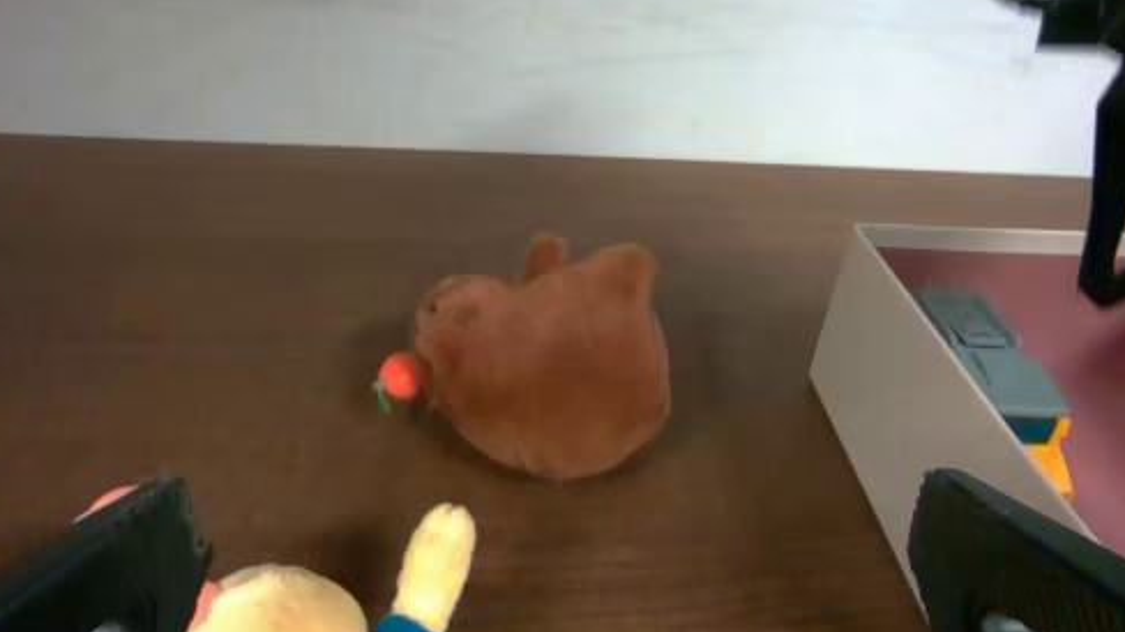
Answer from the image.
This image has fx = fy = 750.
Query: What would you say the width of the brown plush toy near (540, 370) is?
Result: 11 cm
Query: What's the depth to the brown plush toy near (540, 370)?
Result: 30 cm
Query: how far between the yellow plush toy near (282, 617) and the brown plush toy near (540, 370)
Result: 13 cm
